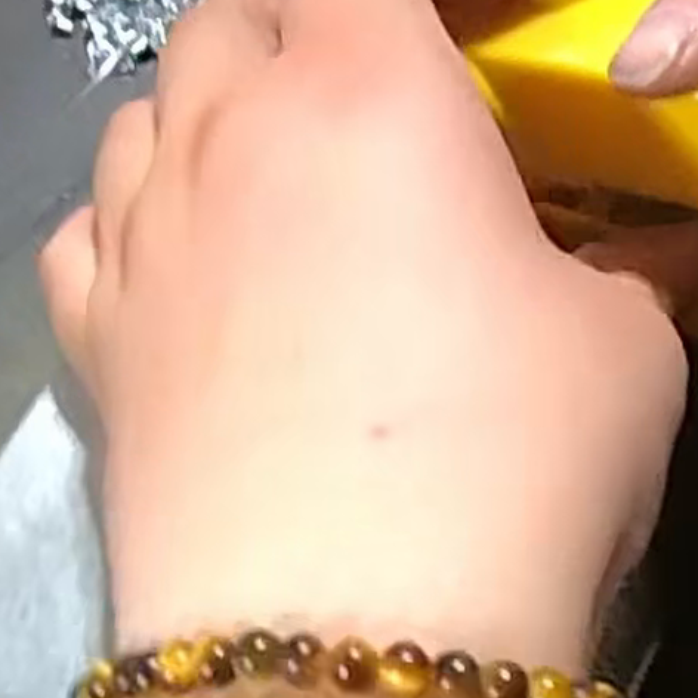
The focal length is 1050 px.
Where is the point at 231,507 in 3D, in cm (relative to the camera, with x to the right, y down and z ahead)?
(-1.2, 1.6, 10.8)

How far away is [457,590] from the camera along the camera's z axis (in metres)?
0.099

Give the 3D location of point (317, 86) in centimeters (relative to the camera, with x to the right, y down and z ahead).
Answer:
(-0.4, -3.4, 13.3)

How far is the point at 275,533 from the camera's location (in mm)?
104

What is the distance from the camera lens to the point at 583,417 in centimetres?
11.3

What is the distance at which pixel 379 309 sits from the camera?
11.3cm

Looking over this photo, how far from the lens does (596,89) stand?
17.0cm

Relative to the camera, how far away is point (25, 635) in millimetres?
160

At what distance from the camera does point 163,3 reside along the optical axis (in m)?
0.278

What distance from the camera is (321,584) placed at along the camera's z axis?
10.0cm

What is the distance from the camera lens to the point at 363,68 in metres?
0.134

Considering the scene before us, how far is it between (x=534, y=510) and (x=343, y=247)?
35mm

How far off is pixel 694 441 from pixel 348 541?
150 millimetres

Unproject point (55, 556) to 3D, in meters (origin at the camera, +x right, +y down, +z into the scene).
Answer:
(-0.046, 0.032, 0.165)
